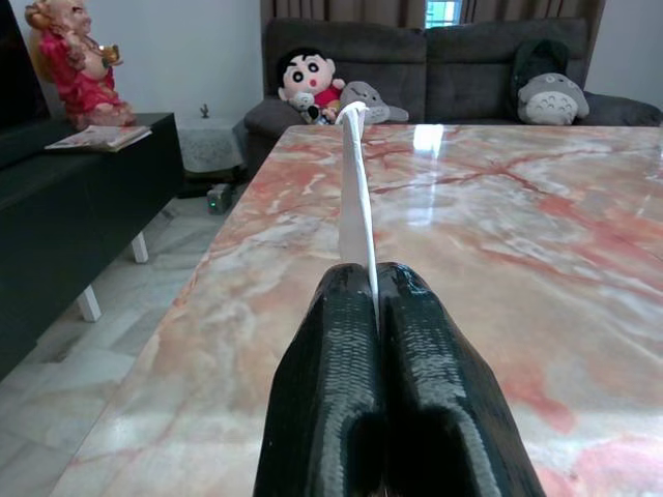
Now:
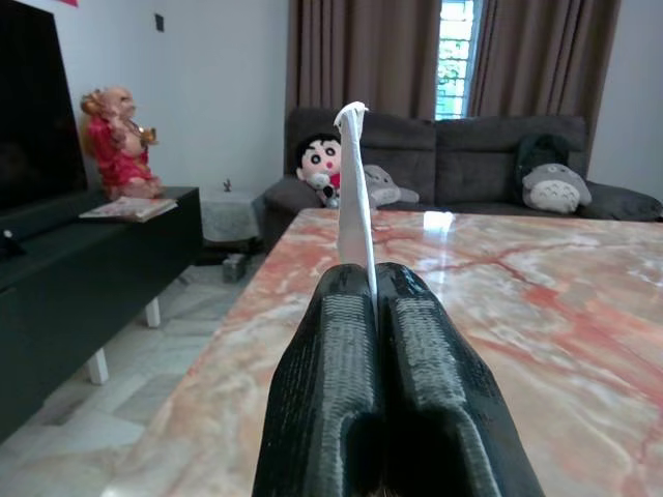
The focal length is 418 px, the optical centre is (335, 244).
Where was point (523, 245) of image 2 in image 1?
[531, 154]
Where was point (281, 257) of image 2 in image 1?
[269, 176]
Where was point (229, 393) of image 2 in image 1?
[223, 324]
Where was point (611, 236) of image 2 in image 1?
[623, 142]
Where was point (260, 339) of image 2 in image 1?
[253, 263]
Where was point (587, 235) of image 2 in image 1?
[598, 142]
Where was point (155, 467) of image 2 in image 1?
[144, 408]
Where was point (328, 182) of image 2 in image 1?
[313, 102]
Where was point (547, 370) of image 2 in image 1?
[571, 281]
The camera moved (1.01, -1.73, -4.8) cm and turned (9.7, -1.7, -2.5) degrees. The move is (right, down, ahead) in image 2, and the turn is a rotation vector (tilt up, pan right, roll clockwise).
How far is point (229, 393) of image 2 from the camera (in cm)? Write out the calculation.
Same point in image 1: (223, 324)
Lens distortion: small
Corrected for the turn = (223, 324) rotated by (-9.7, 1.7, 2.5) degrees = (226, 395)
Disparity in x = 226 − 229 = -3 px, too small to triangulate
Depth ≈ 33.2 cm
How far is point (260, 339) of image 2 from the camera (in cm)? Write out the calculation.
Same point in image 1: (253, 263)
Lens distortion: small
Corrected for the turn = (253, 263) rotated by (-9.7, 1.7, 2.5) degrees = (262, 331)
Disparity in y = 331 − 339 = -8 px, too small to triangulate
Depth ≈ 40.9 cm
